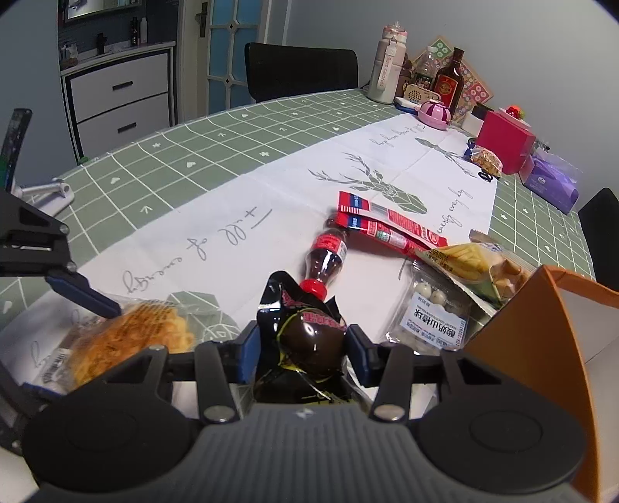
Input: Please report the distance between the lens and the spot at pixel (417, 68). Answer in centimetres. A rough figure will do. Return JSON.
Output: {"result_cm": 77}
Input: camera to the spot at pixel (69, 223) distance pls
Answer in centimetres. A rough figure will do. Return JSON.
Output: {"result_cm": 25}
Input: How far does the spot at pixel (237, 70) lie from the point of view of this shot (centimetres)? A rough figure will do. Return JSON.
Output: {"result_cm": 139}
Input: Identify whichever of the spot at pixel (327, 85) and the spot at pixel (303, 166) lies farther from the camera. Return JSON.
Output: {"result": "spot at pixel (327, 85)"}
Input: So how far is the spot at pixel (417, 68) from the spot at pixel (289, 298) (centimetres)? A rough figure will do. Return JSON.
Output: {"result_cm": 99}
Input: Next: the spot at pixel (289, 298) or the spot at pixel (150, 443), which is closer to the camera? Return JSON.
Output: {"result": "spot at pixel (150, 443)"}
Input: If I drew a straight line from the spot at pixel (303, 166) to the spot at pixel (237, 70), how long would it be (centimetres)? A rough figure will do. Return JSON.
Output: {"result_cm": 146}
